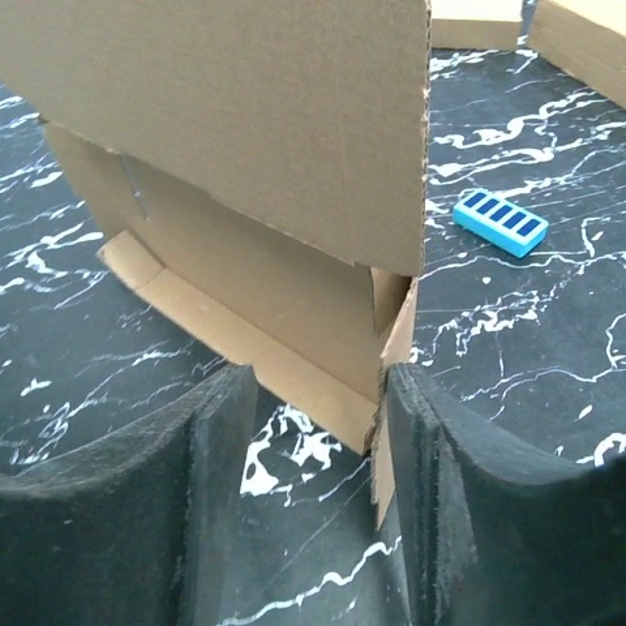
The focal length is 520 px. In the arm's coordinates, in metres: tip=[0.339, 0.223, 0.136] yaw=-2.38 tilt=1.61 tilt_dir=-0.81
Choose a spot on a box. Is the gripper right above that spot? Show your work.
Box: at (238, 140)
Going straight down, the gripper lands at: (340, 525)
Error right in the image ≈ -0.020 m
Error up in the image ≈ 0.057 m
Image right, in the arm's axes = (cos(yaw), sin(yaw)) = (cos(-2.38), sin(-2.38)) = (-0.724, -0.690)
Image up, in the arm's axes = (-sin(yaw), cos(yaw)) = (0.690, -0.724)
Move = error right * image right + error up * image up = -0.020 * (-0.724, -0.690) + 0.057 * (0.690, -0.724) = (0.054, -0.027) m
New position = tip + move = (0.339, 0.223) + (0.054, -0.027) = (0.393, 0.196) m
Distance to move = sqrt(0.054^2 + (-0.027)^2) = 0.060 m
Lined up (within 0.02 m)? 0.060 >= 0.02, so no
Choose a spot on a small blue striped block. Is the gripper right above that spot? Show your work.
Small blue striped block: at (493, 218)
Going straight down, the gripper lands at: (340, 525)
Error right in the image ≈ 0.107 m
Error up in the image ≈ 0.191 m
Image right, in the arm's axes = (cos(yaw), sin(yaw)) = (cos(-2.38), sin(-2.38)) = (-0.724, -0.690)
Image up, in the arm's axes = (-sin(yaw), cos(yaw)) = (0.690, -0.724)
Move = error right * image right + error up * image up = 0.107 * (-0.724, -0.690) + 0.191 * (0.690, -0.724) = (0.054, -0.212) m
New position = tip + move = (0.339, 0.223) + (0.054, -0.212) = (0.393, 0.011) m
Distance to move = sqrt(0.054^2 + (-0.212)^2) = 0.219 m
Lined up (within 0.02 m)? 0.219 >= 0.02, so no
